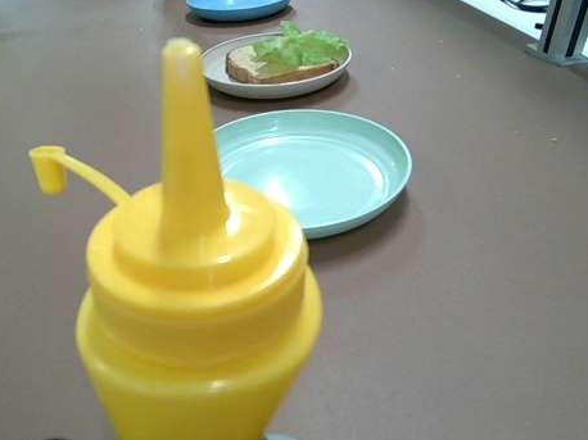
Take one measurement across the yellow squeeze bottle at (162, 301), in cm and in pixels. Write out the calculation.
True span ≈ 4.4 cm
Opposite edges: (77, 337), (305, 242)
Span in pixels = √((305 − 77)² + (337 − 242)²) = 247 px
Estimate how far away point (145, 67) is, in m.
0.722
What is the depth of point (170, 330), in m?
0.077
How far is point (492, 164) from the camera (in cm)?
45.2
